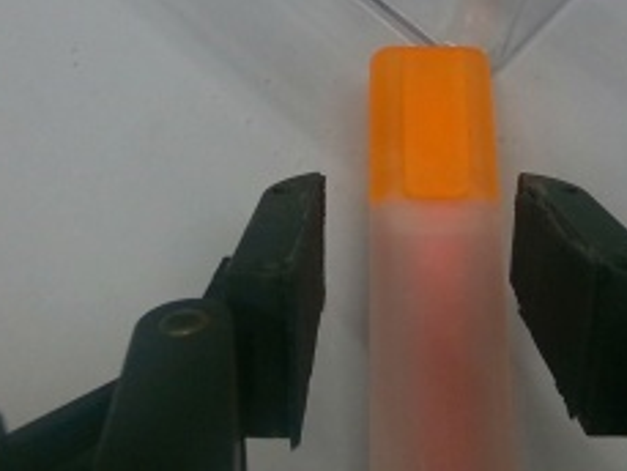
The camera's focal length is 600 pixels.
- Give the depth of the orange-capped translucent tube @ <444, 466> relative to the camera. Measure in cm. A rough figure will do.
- About 9 cm
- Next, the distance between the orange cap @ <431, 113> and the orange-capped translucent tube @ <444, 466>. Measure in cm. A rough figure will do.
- About 7 cm
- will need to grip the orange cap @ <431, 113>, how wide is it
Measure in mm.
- About 24 mm
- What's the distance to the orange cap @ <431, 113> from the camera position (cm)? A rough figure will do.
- About 12 cm
